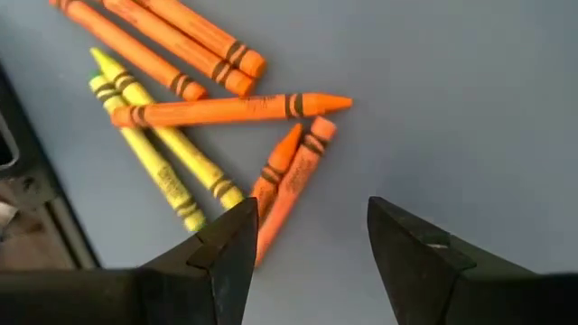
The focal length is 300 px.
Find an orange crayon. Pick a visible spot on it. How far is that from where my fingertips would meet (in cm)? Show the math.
Where the fingertips would meet: at (316, 211), depth ≈ 10.9 cm
Orange crayon: at (292, 105), depth ≈ 10.8 cm
Forward = object depth - fingertip depth = 10.8 - 10.9 = -0.1 cm
Right of the fingertips ≈ -0.9 cm
Down from the fingertips ≈ -3.9 cm
Distance = √(forward² + right² + down²) = √((-0.1)² + (-0.9)² + (-3.9)²) = 4.0 cm
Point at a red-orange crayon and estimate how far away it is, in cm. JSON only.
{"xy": [316, 140], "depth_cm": 11.0}
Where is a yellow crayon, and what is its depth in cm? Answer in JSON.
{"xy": [159, 170], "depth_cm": 12.6}
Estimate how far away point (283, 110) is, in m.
0.109
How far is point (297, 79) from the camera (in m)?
0.111
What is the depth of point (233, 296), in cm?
7.3
